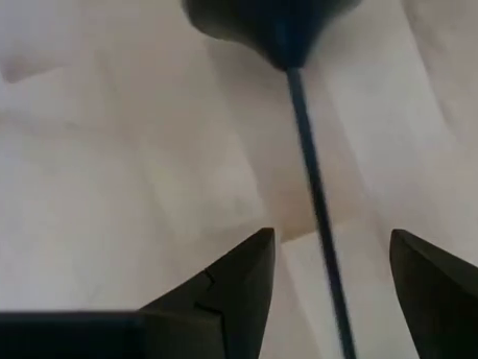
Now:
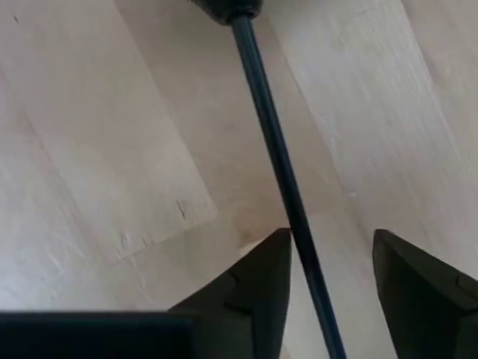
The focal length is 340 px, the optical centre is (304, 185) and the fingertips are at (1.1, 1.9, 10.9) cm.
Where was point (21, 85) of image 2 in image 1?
[128, 108]
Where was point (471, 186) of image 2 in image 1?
[473, 204]
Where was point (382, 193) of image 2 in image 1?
[401, 205]
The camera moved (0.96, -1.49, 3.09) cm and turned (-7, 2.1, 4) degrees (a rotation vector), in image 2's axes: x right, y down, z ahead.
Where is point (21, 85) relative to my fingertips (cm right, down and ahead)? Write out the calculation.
Same point in image 1: (128, 108)
Lens distortion: small
Corrected for the turn = (128, 108) rotated by (7, -2.1, -4) degrees = (99, 75)
Disparity in x = 99 - 21 = 78 px
Pixels from centre = 99 - 304 = -205 px
Depth = (focal length * move right - pixels from centre * move ahead) / disparity = (340 * 0.96 - (-205) * 3.09) / 78 = (326.4 - (-633.45)) / 78 = 959.85 / 78 = 12.3 cm
Right of the camera ~ -10.4 cm
Down from the camera ~ -3.7 cm
From the fingertips = (right, down, depth) - fingertips = (-10.4, -3.7, 12.3) - (1.1, 1.9, 10.9) = (-11.5, -5.6, 1.4) cm
Between the fingers? no
